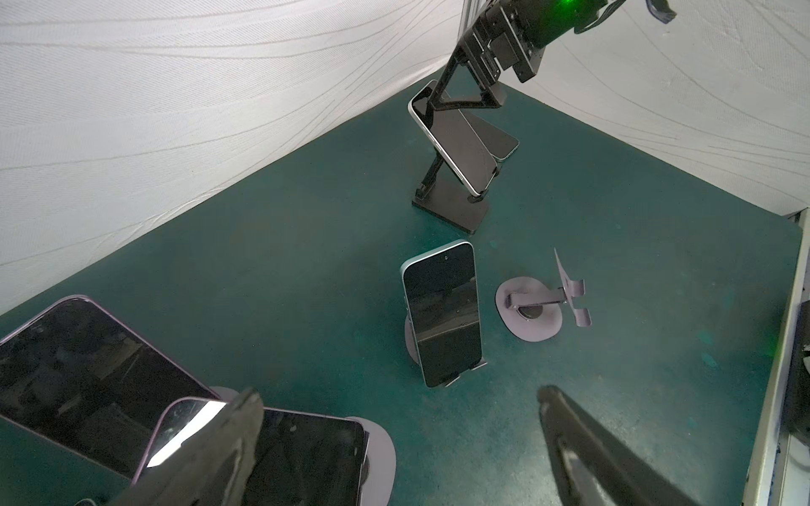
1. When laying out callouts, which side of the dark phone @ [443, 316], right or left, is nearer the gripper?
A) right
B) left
B)
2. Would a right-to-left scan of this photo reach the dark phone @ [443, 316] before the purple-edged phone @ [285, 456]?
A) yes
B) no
A)
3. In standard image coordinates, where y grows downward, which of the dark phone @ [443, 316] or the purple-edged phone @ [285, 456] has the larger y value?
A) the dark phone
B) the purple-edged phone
B)
